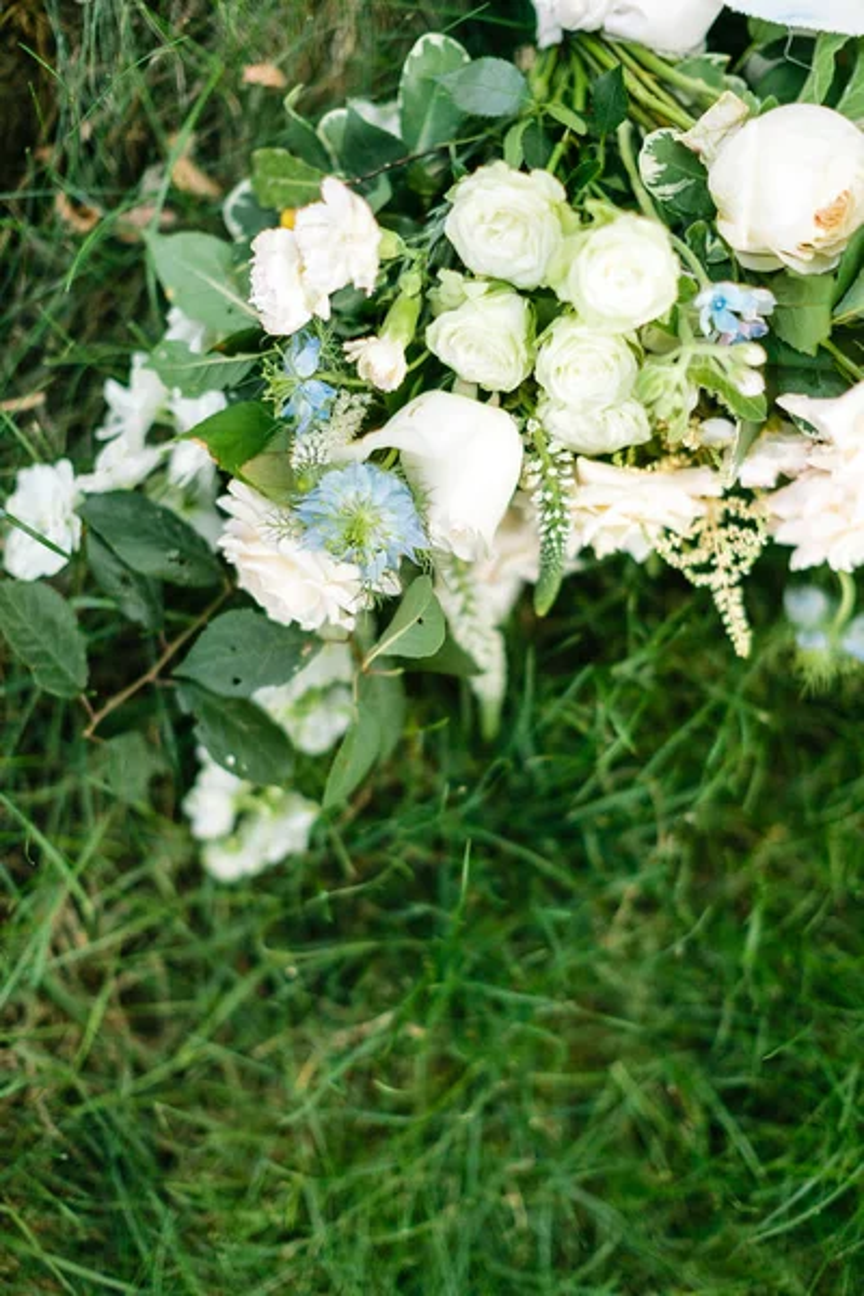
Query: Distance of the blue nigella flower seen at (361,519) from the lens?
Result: The blue nigella flower seen at (361,519) sits about 542 mm away.
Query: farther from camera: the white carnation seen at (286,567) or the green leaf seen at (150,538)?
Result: The green leaf is deeper.
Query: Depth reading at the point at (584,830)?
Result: I'd estimate 809 mm.
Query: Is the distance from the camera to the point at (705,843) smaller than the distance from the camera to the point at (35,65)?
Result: Nope
